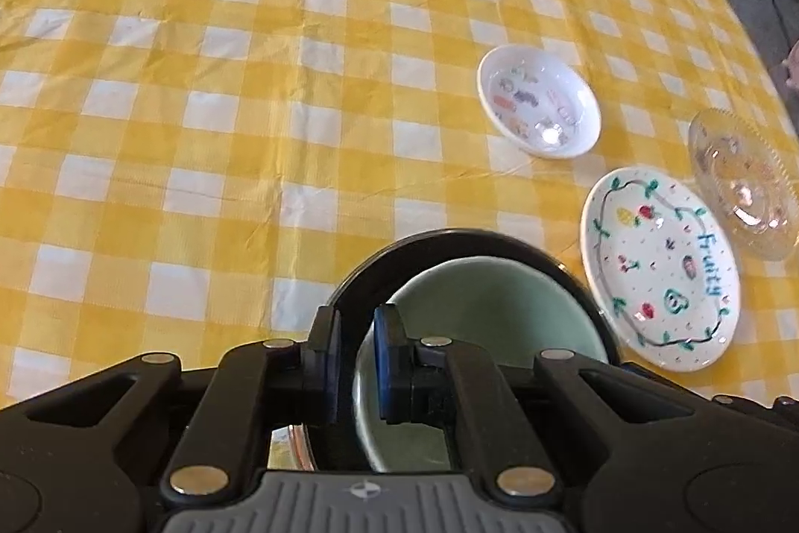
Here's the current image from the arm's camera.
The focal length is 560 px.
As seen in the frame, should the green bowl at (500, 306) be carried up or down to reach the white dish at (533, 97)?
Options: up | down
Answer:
up
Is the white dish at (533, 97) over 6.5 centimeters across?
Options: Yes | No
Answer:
Yes
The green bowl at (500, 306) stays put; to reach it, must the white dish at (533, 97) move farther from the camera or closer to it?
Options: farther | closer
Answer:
closer
